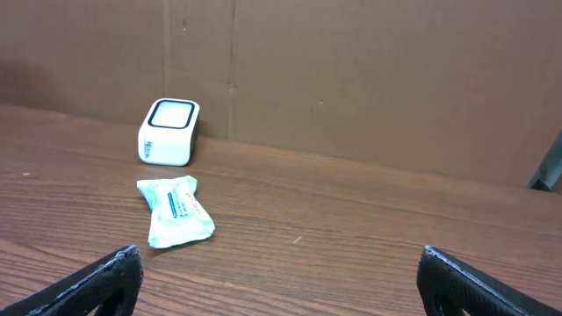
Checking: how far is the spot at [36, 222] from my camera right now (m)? 0.345 m
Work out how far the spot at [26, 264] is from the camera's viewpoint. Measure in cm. 29.1 cm
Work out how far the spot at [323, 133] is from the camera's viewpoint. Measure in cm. 62.1 cm
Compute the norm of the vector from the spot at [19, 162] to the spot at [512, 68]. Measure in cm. 87.7 cm
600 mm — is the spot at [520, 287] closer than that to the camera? Yes
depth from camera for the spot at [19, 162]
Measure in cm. 45.9 cm
